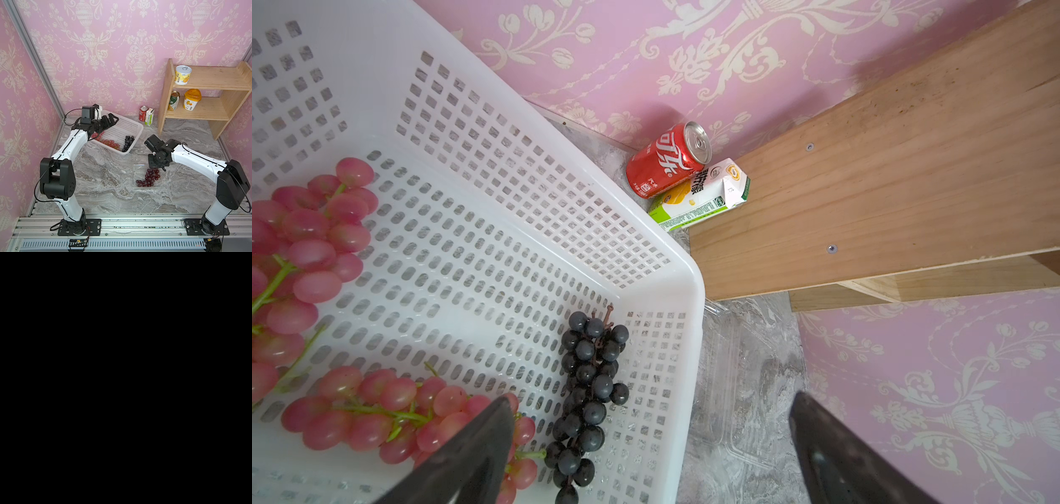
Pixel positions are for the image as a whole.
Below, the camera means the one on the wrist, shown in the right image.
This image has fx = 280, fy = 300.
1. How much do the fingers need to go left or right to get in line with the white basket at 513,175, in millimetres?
Left 121 mm
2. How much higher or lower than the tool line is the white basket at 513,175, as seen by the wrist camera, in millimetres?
Up 29 mm
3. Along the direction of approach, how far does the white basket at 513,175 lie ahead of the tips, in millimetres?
185 mm
